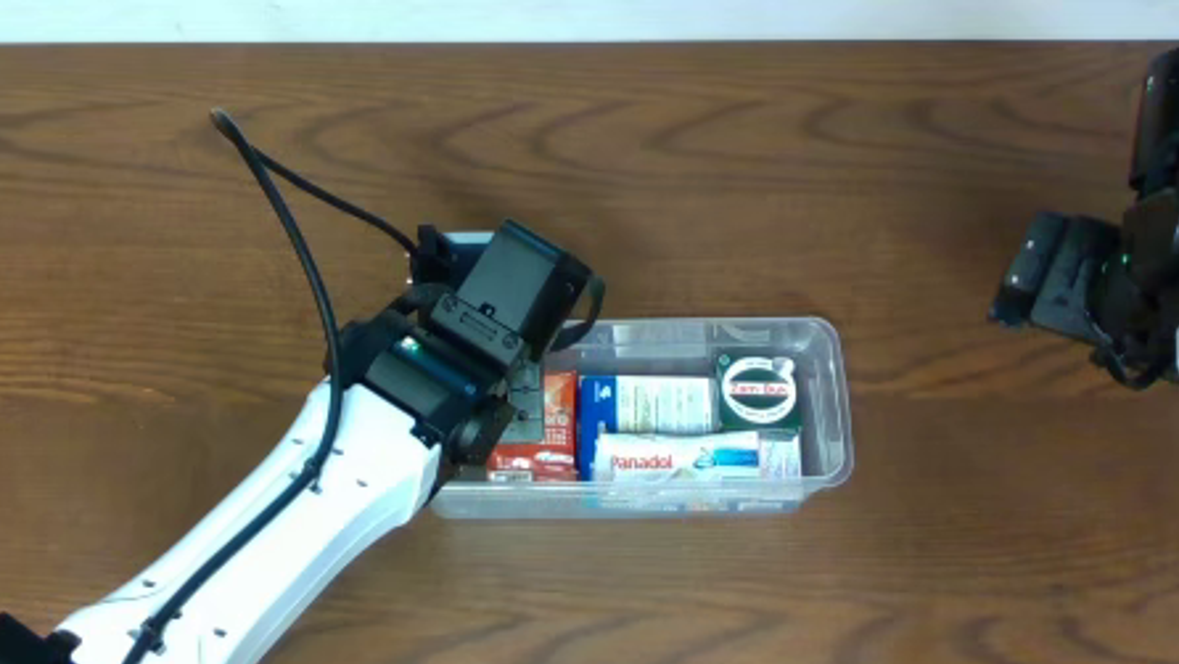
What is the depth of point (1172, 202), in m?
0.500
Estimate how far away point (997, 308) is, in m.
0.706
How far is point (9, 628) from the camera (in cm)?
43.6
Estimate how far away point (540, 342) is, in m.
0.631
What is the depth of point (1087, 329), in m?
0.666
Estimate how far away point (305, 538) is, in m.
0.489
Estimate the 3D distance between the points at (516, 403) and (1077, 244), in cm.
32.6
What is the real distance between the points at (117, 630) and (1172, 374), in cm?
56.7
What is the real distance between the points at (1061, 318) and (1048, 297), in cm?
1.4
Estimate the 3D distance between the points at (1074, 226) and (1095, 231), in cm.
1.1
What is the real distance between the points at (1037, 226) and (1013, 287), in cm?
3.6
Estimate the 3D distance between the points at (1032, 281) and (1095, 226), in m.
0.044
